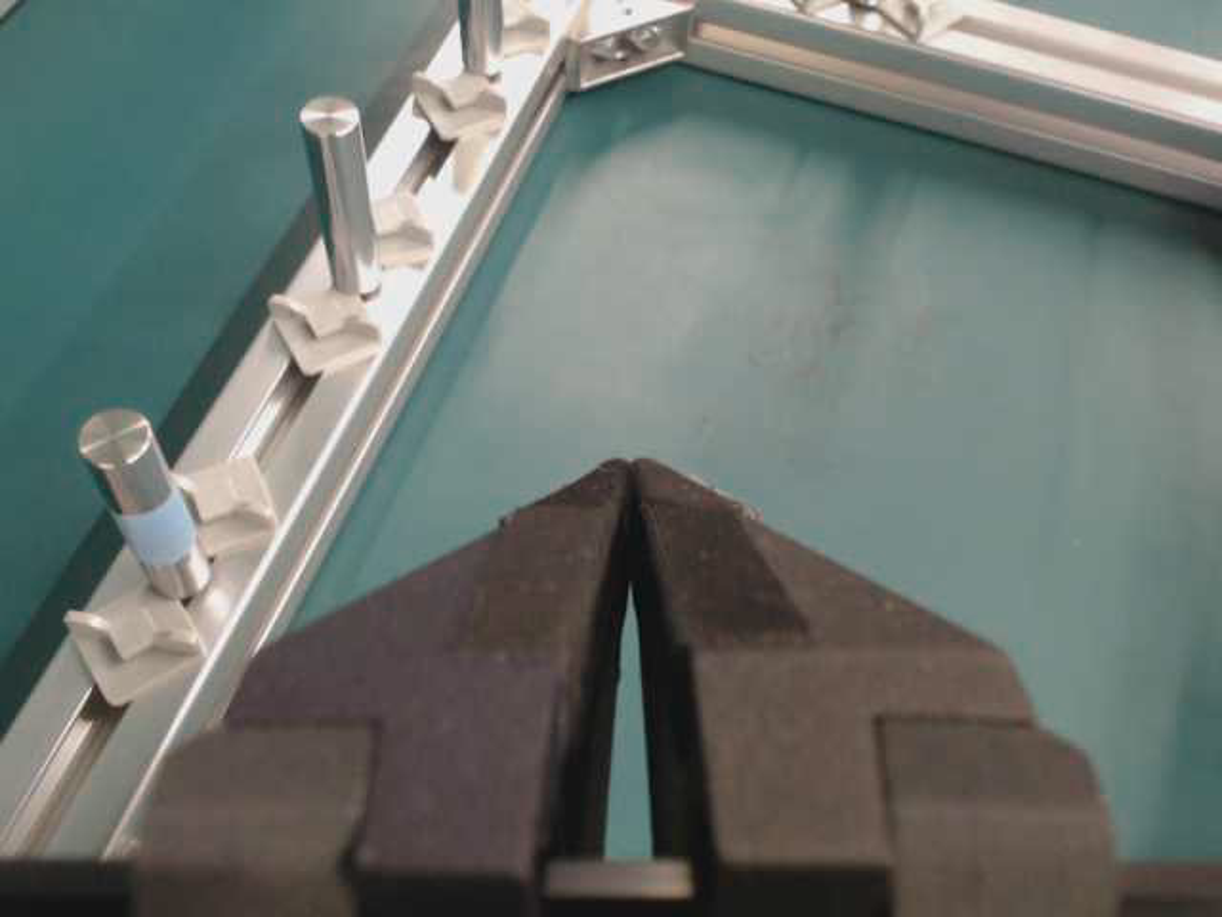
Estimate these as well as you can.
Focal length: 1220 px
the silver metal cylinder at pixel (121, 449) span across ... 0.5 in.
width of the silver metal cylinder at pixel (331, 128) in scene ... 0.5 in.
